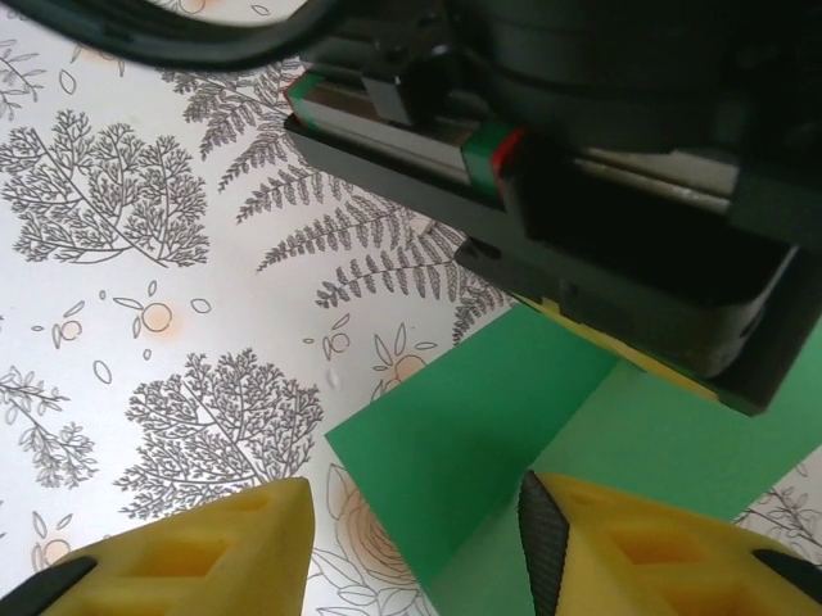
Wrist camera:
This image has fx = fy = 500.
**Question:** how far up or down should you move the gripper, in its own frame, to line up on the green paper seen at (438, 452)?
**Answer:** Move the gripper 3.2 cm down.

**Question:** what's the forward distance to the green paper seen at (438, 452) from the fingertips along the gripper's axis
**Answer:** That'd be 5.0 cm.

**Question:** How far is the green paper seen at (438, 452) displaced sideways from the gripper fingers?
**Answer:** That's 0.6 cm right.

